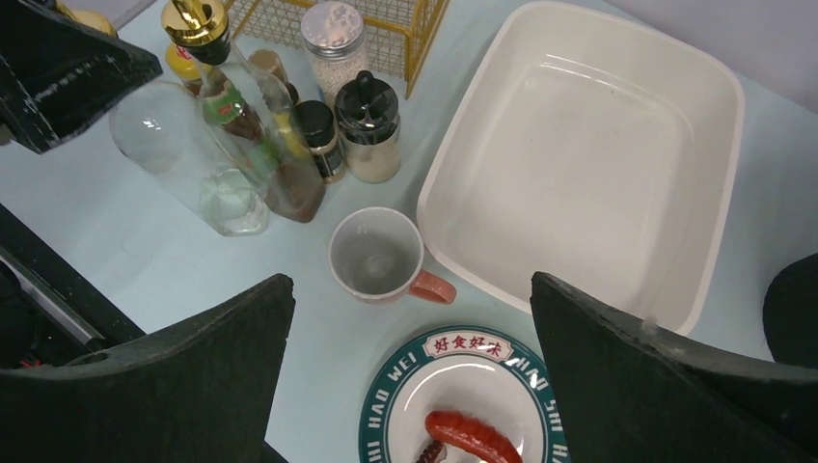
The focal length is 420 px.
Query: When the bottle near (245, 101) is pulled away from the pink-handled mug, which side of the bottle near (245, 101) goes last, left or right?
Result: Right
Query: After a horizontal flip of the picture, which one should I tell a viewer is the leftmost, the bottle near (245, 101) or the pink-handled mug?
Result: The pink-handled mug
